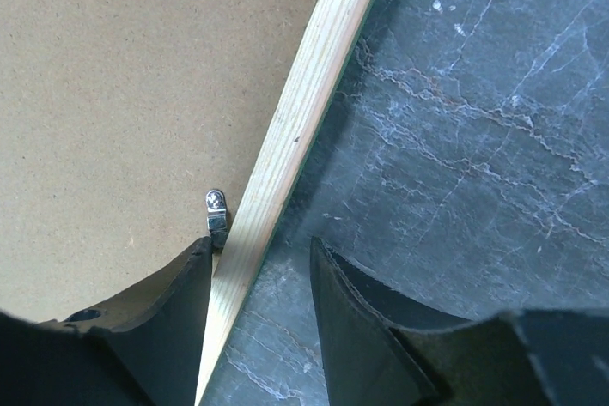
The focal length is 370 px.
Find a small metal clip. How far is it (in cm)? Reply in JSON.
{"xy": [216, 197], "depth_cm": 15.0}
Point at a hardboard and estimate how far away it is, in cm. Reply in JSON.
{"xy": [92, 100], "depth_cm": 15.2}
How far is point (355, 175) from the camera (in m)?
0.143
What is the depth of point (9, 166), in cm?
17.2
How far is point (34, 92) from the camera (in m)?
0.158
